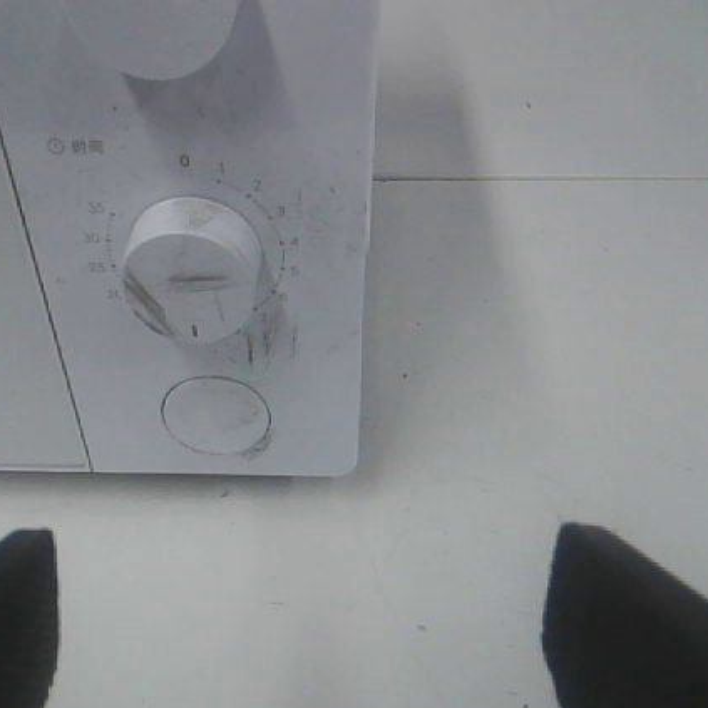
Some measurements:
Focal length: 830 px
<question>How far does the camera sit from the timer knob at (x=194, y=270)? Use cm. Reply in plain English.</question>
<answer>The distance between the lens and the timer knob at (x=194, y=270) is 21.5 centimeters.</answer>
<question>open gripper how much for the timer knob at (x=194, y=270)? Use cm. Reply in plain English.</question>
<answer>To fit around the timer knob at (x=194, y=270), the fingers should spread 3.6 centimeters.</answer>
